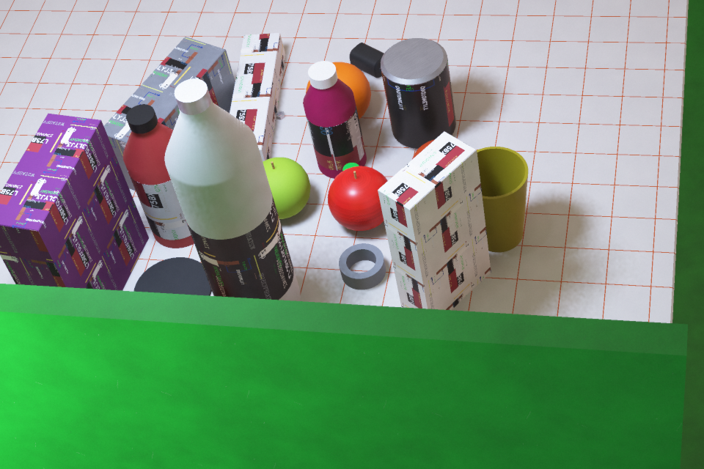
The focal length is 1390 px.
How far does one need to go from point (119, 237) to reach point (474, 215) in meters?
0.389

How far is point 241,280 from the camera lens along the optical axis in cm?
138.0

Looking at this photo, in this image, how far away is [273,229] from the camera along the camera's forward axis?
1.364 m

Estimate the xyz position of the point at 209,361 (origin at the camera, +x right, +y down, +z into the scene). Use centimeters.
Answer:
(-8.2, 7.3, 80.2)

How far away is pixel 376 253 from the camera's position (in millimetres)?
1470

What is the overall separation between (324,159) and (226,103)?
167 millimetres

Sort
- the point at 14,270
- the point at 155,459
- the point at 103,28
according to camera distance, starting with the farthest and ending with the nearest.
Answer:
the point at 103,28 → the point at 14,270 → the point at 155,459

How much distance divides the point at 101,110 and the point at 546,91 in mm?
541

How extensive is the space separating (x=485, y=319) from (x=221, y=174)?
0.566 m

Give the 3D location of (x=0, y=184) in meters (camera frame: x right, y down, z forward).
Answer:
(-0.417, -0.060, 1.650)

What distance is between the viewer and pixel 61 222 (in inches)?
53.82

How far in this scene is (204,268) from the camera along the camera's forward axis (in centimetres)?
139.8

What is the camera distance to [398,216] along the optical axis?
51.31 inches

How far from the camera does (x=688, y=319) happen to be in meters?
2.356

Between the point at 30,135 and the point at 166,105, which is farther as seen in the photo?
the point at 30,135

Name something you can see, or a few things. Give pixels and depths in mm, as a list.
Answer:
- can (418, 91): 1508 mm
- cup (509, 207): 1406 mm

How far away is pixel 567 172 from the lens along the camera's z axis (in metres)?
1.528

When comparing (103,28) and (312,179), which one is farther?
(103,28)
